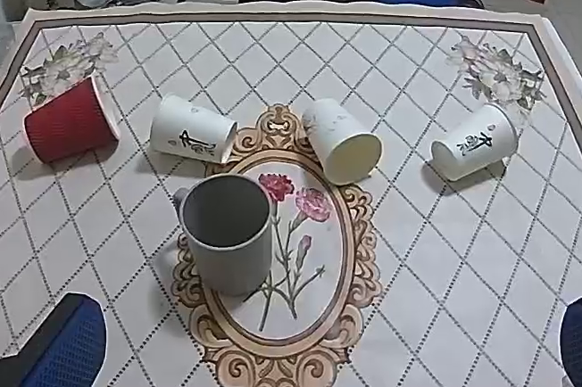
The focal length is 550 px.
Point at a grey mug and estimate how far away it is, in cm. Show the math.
Position in the image: (224, 214)
Opposite edges: (211, 176), (255, 291)
Size in pixels = sqrt((255 - 211)^2 + (291 - 176)^2) = 123 px
True size: about 12.3 cm
Depth = focal length * true size / size in pixels = 550 * 12.3 / 123 = 55.0 cm
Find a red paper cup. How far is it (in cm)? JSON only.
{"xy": [70, 126], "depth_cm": 60.3}
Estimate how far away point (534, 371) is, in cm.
49.8
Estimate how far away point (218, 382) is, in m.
0.478
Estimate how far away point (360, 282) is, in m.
0.562
